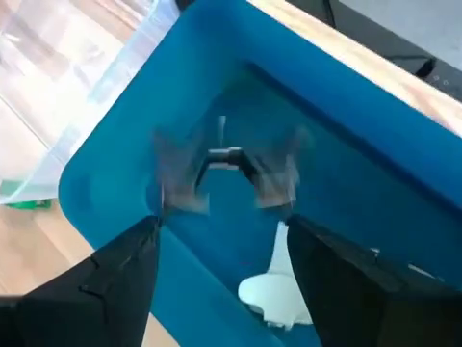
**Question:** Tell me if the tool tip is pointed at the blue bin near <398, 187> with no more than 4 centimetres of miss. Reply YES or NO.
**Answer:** NO

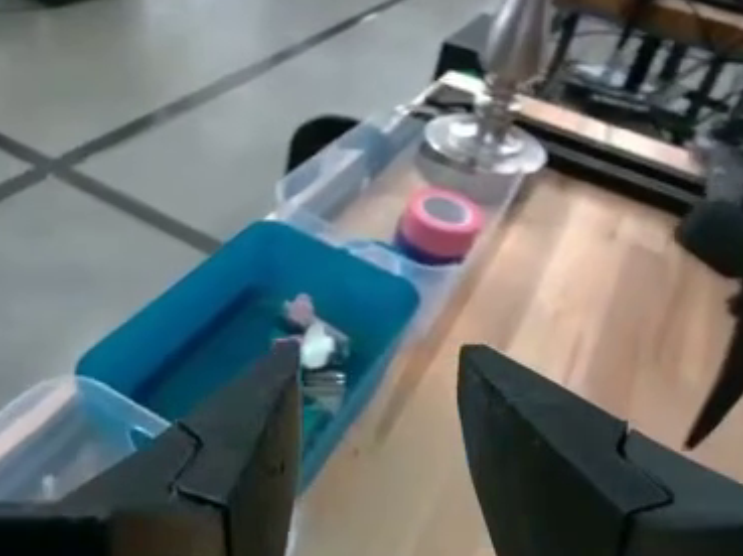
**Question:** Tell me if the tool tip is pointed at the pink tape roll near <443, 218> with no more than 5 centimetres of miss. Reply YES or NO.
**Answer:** NO

